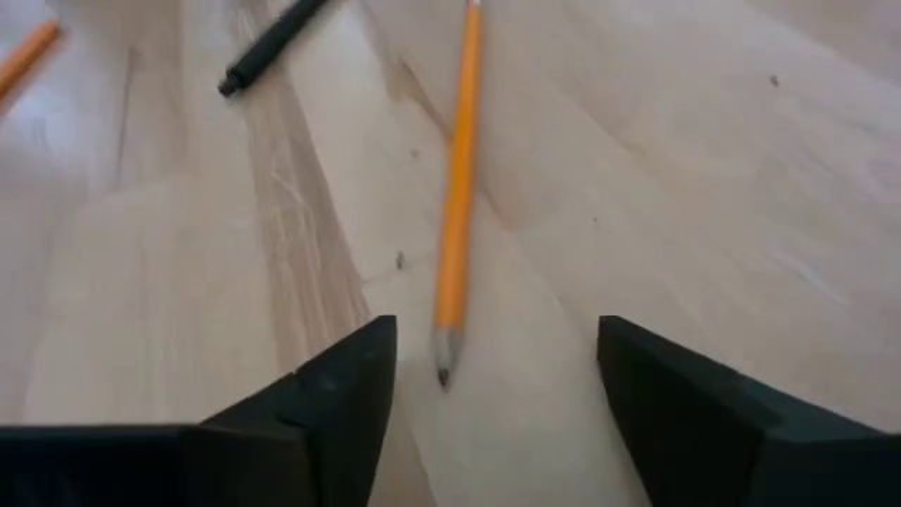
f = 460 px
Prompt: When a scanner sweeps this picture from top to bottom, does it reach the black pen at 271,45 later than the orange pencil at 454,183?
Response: no

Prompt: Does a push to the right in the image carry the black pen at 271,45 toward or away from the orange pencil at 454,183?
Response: toward

